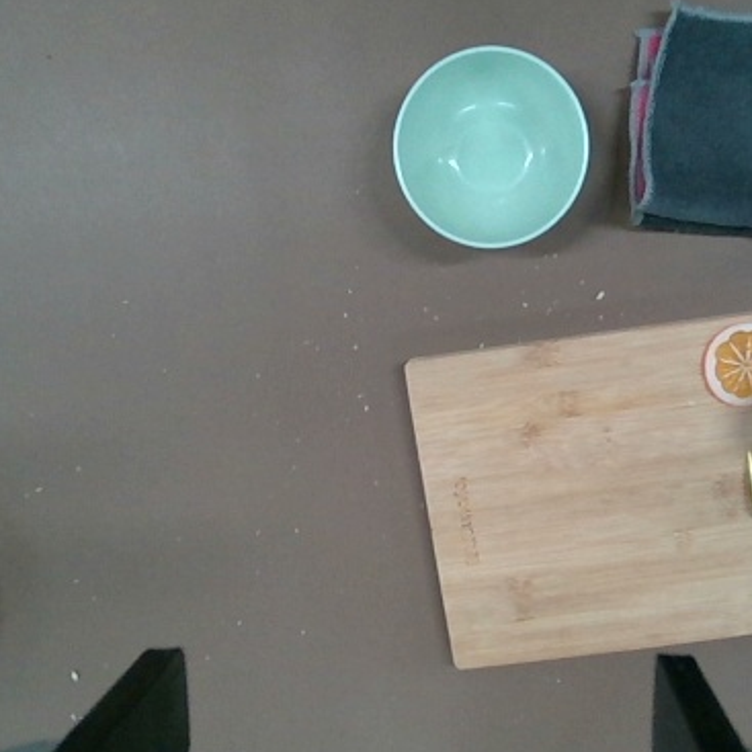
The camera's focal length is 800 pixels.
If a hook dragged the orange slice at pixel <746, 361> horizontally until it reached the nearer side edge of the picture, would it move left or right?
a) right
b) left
a) right
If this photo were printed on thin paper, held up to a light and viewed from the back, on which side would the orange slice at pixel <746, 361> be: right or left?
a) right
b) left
b) left
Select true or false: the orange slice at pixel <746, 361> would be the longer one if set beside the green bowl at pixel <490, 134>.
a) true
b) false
b) false
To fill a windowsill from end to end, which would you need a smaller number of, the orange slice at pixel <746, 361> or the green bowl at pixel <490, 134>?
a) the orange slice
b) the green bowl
b) the green bowl
